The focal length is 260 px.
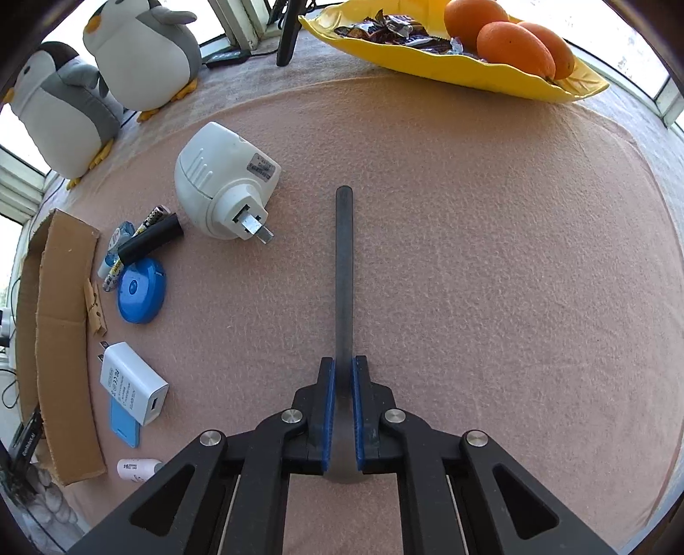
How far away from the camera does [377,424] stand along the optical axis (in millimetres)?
76

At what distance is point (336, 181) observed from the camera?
145mm

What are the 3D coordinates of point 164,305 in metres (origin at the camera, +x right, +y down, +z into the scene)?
(-0.120, 0.006, 0.148)

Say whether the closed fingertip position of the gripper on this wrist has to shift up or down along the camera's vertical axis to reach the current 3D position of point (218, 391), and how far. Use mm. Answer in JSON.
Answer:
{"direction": "down", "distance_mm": 18}

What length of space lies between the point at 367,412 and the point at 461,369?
0.062 metres

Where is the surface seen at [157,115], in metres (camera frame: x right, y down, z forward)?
(-0.233, -0.227, 0.210)

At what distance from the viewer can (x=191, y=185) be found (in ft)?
0.331

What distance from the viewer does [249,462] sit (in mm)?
55

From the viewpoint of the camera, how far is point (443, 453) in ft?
0.209

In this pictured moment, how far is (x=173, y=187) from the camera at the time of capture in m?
0.168

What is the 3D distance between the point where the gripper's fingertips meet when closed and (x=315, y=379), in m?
0.016

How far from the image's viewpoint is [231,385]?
13.2 centimetres

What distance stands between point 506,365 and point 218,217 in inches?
6.27

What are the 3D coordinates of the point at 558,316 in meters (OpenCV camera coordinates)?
(0.121, 0.012, 0.112)

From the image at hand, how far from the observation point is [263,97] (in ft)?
0.570

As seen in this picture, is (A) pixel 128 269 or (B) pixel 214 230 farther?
(A) pixel 128 269

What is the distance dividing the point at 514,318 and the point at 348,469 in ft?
0.384

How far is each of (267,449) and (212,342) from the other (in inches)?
3.77

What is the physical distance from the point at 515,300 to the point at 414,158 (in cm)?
10.1

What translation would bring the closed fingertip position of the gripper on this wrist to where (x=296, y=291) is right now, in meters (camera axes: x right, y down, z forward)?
(-0.026, -0.039, 0.007)

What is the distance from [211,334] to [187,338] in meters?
0.020

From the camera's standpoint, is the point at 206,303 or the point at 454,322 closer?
the point at 454,322

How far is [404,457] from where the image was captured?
0.204ft

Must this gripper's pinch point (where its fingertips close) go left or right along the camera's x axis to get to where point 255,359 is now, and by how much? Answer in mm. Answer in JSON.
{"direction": "left", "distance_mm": 48}
